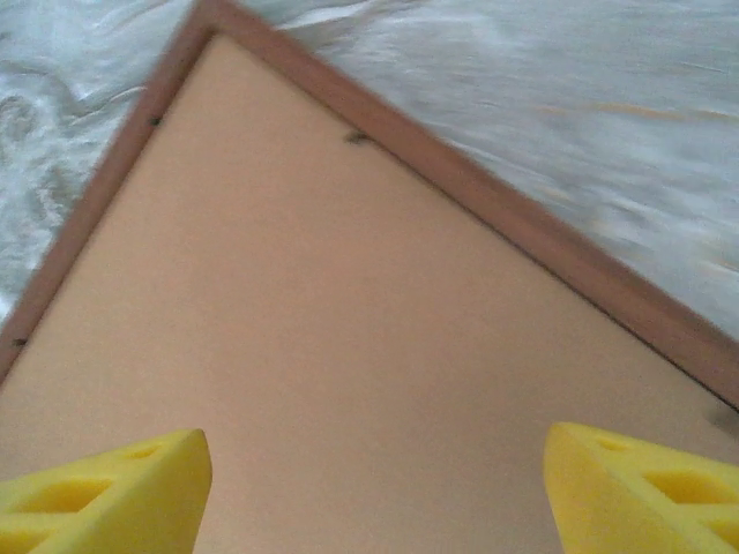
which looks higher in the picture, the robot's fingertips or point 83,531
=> The robot's fingertips are higher in the picture.
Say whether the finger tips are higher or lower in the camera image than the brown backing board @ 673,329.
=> In the camera image, the finger tips appear lower than the brown backing board @ 673,329.
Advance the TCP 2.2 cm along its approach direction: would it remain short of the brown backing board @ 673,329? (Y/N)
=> Y
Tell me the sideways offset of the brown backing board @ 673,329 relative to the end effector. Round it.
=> Just about 10 cm right.
